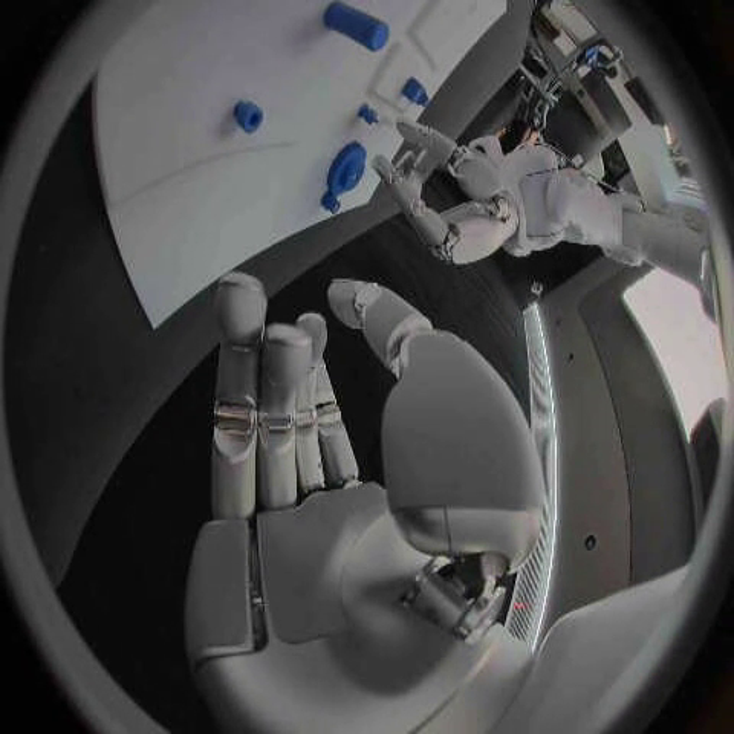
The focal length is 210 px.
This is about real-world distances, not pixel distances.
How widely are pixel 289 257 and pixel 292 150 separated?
17.6 centimetres

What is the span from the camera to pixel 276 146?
0.12 meters

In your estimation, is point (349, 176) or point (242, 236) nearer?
point (242, 236)

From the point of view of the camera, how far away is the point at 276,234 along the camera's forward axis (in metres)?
0.22

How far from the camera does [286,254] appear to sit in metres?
0.29

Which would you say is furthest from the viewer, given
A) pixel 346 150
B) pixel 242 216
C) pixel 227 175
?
pixel 346 150

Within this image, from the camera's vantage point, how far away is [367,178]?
297 millimetres

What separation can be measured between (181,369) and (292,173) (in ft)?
0.79

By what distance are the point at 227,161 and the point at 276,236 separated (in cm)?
12.2

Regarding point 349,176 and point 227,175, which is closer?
point 227,175

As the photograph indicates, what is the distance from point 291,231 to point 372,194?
240mm

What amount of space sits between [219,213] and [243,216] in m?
0.03

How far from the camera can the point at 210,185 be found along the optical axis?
10.0cm

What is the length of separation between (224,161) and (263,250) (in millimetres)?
122

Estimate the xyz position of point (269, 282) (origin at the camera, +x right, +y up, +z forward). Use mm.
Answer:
(-149, 109, 302)

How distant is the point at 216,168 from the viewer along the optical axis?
9.5 cm

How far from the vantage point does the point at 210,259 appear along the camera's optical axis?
0.15 metres

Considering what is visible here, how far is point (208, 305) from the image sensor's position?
20.1cm

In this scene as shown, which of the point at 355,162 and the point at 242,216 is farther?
the point at 355,162

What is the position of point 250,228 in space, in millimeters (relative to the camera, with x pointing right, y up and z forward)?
(-112, 111, 171)

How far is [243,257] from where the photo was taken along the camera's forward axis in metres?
0.19

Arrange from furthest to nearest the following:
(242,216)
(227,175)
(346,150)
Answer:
(346,150), (242,216), (227,175)

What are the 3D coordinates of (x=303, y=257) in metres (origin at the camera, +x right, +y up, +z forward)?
(-0.107, 0.160, 0.349)
